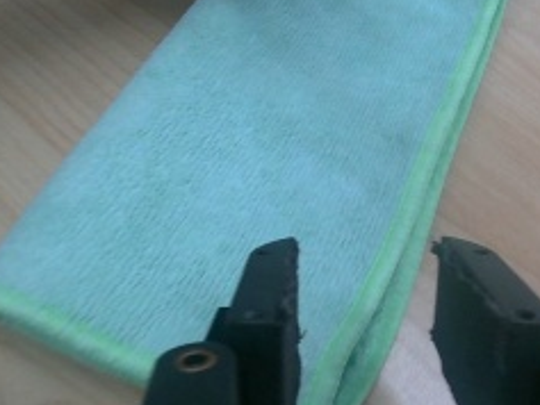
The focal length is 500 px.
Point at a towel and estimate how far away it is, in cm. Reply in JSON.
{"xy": [276, 130], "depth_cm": 19.2}
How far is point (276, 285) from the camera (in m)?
0.09
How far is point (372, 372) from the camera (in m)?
0.15
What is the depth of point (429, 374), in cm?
15.0
